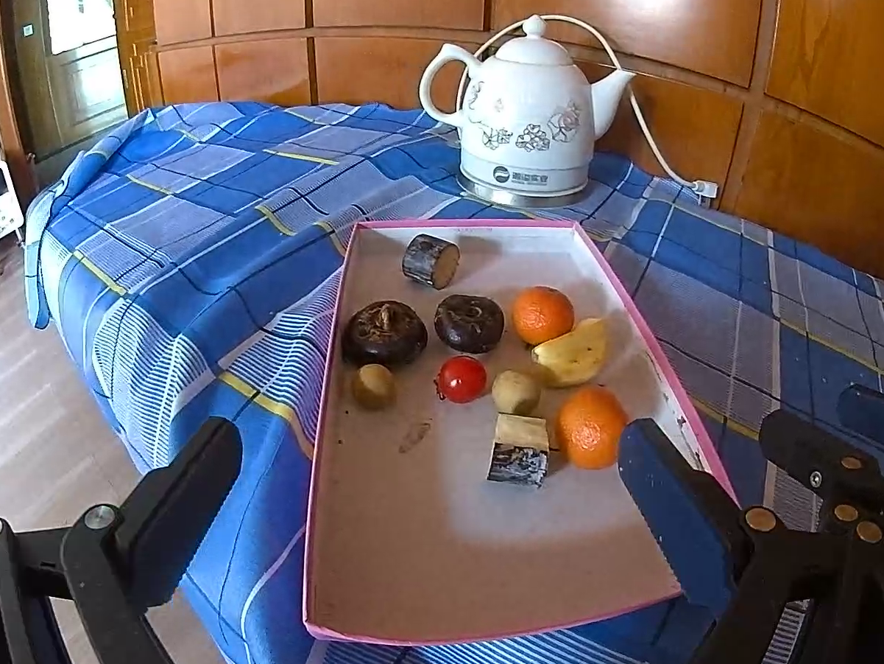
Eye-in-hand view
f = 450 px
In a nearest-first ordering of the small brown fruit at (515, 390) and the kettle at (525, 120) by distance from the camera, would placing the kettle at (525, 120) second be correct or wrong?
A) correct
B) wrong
A) correct
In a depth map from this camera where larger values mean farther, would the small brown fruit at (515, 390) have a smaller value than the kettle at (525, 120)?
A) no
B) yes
B) yes
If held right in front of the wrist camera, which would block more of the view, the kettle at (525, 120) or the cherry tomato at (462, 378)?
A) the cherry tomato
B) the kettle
B) the kettle
